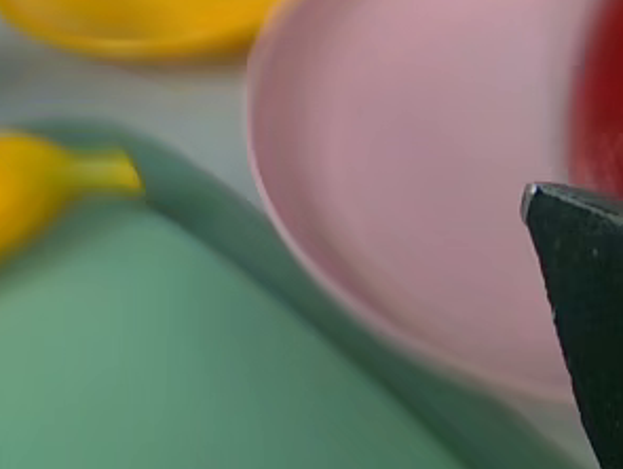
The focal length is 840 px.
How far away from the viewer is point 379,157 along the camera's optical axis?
0.865 ft

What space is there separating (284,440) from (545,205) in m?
0.129

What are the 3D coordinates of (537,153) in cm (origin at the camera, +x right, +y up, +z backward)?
(6.6, 2.5, -26.1)

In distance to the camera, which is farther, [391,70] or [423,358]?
[391,70]

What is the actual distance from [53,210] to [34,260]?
0.056 ft

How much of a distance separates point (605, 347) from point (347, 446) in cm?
12.9

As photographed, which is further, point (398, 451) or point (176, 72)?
point (176, 72)

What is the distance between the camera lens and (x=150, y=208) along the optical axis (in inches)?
10.30

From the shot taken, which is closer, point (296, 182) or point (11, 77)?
point (296, 182)

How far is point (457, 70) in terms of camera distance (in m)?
0.286

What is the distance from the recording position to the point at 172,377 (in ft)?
0.751

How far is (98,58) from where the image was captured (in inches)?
12.47

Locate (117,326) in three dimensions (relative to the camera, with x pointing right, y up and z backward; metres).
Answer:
(-0.056, -0.027, -0.239)

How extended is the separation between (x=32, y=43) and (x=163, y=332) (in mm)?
157

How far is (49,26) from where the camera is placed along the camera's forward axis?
1.040 ft

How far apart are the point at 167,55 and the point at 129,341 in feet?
0.373

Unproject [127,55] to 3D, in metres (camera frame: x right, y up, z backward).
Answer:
(-0.067, 0.065, -0.295)

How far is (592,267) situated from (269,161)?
155mm

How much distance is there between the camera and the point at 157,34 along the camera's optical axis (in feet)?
1.030

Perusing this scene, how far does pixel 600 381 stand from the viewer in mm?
95

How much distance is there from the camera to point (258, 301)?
0.240m
